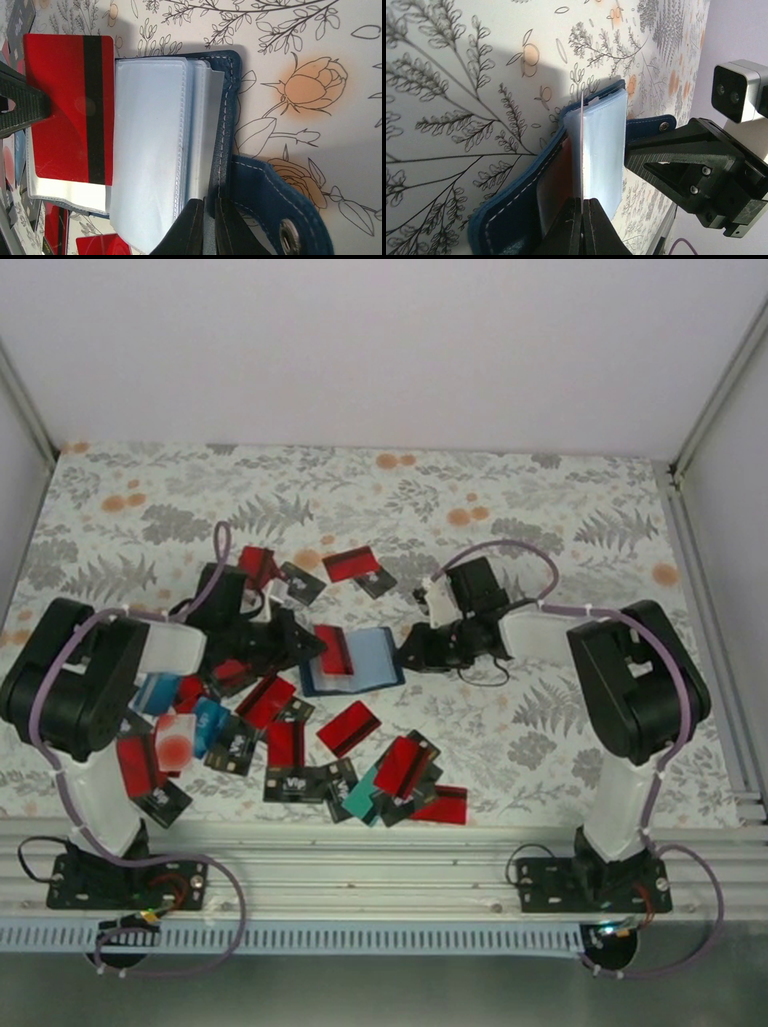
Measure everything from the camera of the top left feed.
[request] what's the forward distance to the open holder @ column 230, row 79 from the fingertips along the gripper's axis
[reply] 1.8 centimetres
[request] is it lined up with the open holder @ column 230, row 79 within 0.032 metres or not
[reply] no
